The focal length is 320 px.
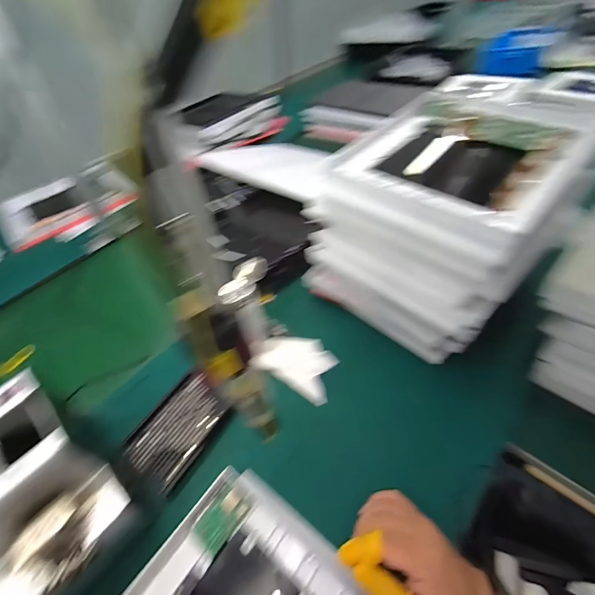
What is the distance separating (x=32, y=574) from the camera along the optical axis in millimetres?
285

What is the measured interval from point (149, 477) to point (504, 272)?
1.558 feet

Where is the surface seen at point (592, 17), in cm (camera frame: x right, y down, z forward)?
(128.9, -123.2, 141.7)

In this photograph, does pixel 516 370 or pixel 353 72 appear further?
pixel 353 72

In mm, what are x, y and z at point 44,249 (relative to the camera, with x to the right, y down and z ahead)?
(-587, -114, 708)

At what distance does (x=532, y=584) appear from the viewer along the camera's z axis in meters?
0.297

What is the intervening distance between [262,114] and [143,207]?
0.540 meters

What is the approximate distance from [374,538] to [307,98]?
5.011 feet

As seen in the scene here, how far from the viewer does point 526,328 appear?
43.9cm

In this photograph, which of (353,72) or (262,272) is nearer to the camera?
(262,272)

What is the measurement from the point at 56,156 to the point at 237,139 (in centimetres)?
53.1

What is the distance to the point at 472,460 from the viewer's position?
1.479 ft

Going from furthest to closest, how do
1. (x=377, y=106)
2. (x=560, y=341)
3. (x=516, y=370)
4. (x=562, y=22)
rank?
(x=562, y=22) → (x=377, y=106) → (x=516, y=370) → (x=560, y=341)

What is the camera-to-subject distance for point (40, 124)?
0.629 metres

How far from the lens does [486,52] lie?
132.3cm

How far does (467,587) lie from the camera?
0.906 feet

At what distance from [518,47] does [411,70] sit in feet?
1.488

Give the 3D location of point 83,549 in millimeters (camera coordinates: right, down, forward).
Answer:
(-203, 237, 298)

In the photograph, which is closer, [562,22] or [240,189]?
[240,189]

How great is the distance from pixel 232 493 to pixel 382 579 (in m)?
0.173

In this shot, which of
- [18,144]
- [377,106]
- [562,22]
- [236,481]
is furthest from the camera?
[562,22]

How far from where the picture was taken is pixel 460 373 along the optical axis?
0.481 m

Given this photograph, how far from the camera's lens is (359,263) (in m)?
0.465
